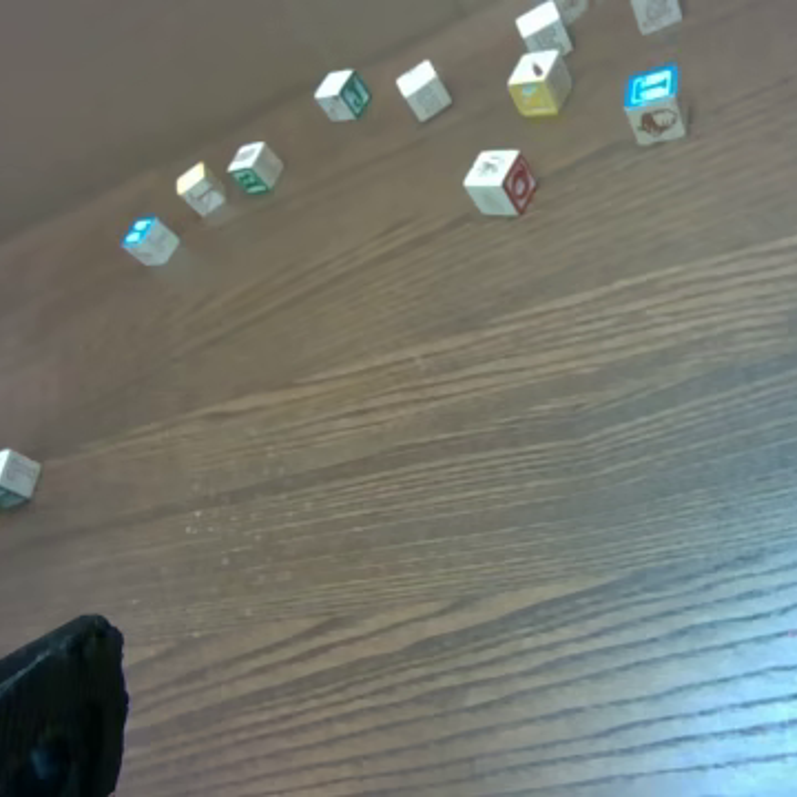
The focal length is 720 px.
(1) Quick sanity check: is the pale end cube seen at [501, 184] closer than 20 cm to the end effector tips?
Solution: No.
